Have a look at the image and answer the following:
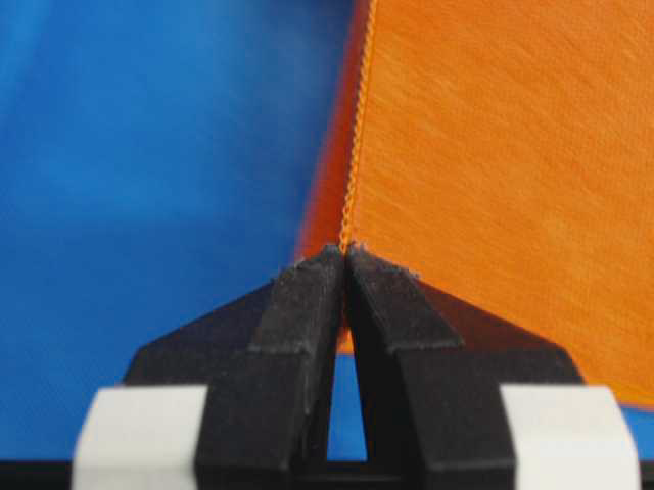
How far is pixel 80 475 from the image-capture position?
0.063 m

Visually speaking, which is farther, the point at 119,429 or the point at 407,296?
the point at 407,296

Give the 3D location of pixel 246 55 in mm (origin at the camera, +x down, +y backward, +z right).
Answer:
(-63, -222, -23)

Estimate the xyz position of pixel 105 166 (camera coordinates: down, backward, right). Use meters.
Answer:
(-0.025, -0.215, -0.069)

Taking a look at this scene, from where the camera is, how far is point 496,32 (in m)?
0.216

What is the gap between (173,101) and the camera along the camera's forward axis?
219mm

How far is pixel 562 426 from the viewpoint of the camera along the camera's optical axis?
6.5 cm

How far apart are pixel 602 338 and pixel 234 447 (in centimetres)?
16.9

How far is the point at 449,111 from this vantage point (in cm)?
21.0

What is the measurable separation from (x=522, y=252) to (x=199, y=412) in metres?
0.157

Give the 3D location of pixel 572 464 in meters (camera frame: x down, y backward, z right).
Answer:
(0.021, -0.062, 0.025)

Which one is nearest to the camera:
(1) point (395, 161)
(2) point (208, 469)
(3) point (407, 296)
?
(2) point (208, 469)

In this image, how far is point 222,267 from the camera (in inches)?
8.25

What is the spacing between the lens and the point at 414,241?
199 mm

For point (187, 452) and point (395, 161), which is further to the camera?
point (395, 161)

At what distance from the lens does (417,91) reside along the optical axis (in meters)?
0.210

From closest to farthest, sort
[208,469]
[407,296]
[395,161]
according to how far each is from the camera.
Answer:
[208,469], [407,296], [395,161]

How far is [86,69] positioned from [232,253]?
8.1 cm

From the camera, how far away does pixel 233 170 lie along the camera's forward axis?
0.706ft

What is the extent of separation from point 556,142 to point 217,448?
0.182m

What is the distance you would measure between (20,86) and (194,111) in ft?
0.197

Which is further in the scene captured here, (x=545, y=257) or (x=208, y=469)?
(x=545, y=257)

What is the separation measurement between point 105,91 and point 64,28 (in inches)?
1.09
